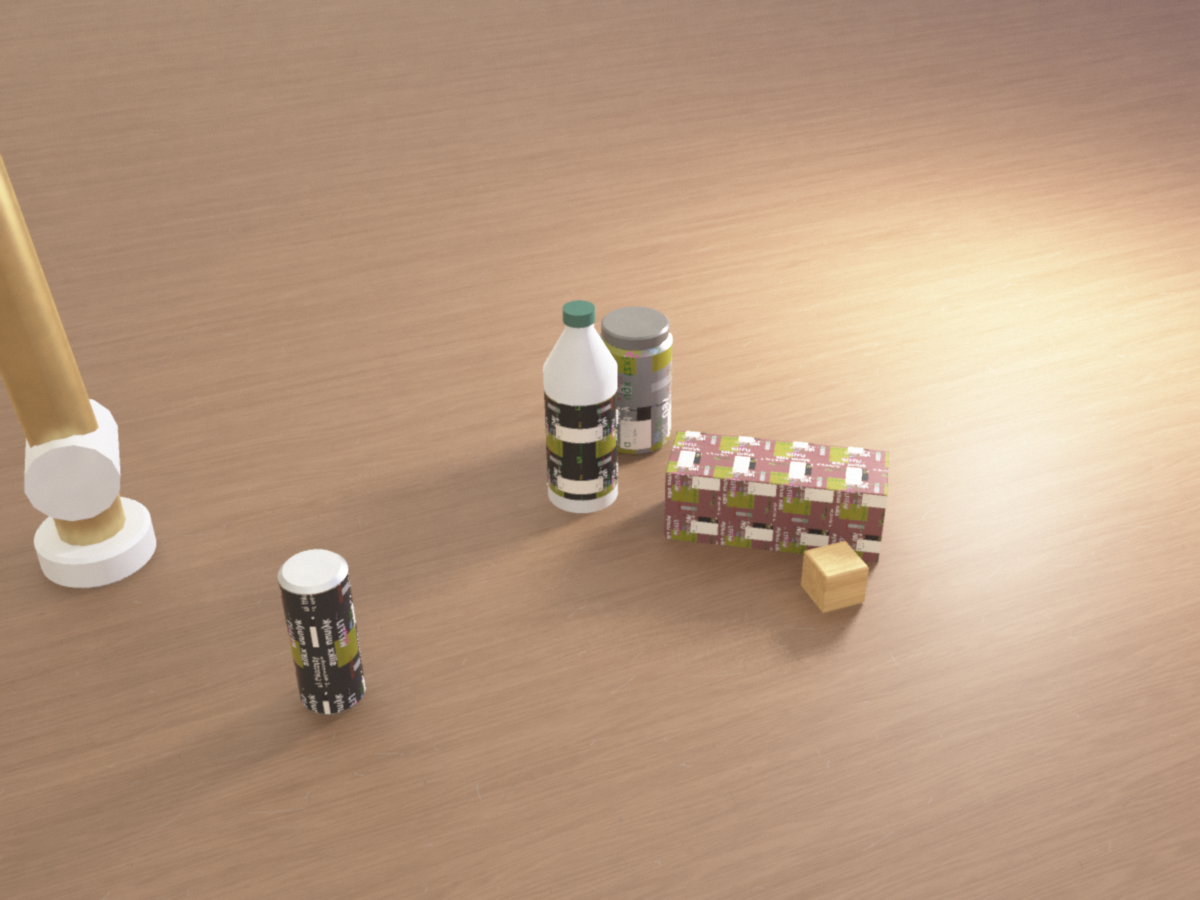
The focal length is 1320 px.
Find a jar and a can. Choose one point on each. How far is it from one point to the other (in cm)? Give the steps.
Jar: at (640, 376), depth ~ 131.4 cm
Can: at (322, 631), depth ~ 101.5 cm
Offset in the image plane ~ 33.0 cm
Depth offset = 131.4 - 101.5 = 29.9 cm
Distance = sqrt(offset in the image plane**2 + depth offset**2) = sqrt(33.0**2 + 29.9**2) = 44.5 cm
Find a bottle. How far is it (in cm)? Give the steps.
Position in the image: (581, 415)
Edge pixels: (545, 406), (616, 406)
Apparent size = 616 - 545 = 71 px
Actual size ~ 6.6 cm
Distance from the camera = focal length * actual size / apparent size = 1320 * 6.6 / 71 = 122.7 cm
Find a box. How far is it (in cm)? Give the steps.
Position in the image: (775, 494)
Edge pixels: (665, 482), (885, 507)
Apparent size = sqrt((885 - 665)**2 + (507 - 482)**2) = 221 px
Actual size ~ 19.9 cm
Distance from the camera = focal length * actual size / apparent size = 1320 * 19.9 / 221 = 118.9 cm
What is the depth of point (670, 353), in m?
1.33
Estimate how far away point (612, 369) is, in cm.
122.8
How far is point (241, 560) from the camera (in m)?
1.24
